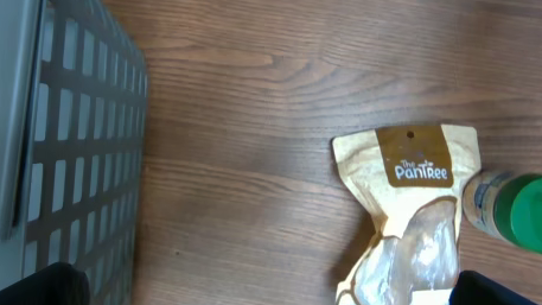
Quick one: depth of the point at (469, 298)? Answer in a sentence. From where the picture was taken, the point at (469, 298) is about 89 mm away.
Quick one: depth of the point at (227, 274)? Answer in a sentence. From where the picture was taken, the point at (227, 274) is about 411 mm away.
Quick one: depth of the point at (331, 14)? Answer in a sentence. From where the picture was taken, the point at (331, 14) is about 403 mm away.
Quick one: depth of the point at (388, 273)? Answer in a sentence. From where the picture was taken, the point at (388, 273) is about 363 mm away.
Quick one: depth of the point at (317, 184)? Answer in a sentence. From where the picture was taken, the point at (317, 184) is about 408 mm away.
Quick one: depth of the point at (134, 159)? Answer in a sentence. From where the picture was taken, the point at (134, 159) is about 358 mm away.
